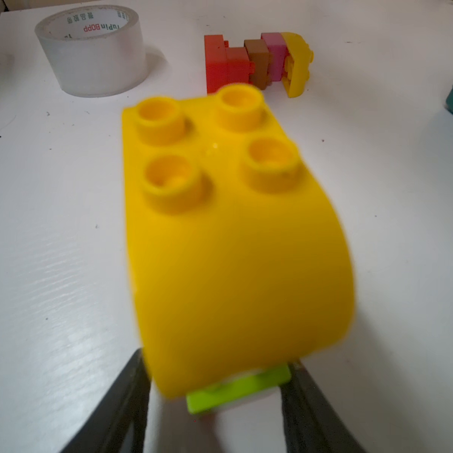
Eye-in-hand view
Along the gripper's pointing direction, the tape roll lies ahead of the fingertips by 20.9cm.
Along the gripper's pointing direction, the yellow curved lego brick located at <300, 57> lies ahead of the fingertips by 19.9cm.
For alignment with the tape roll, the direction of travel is left.
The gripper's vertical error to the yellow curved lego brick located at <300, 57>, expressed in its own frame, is 10.9cm up.
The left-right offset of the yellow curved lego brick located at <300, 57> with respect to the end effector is 7.3cm right.
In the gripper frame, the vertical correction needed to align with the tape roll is 12.1cm up.
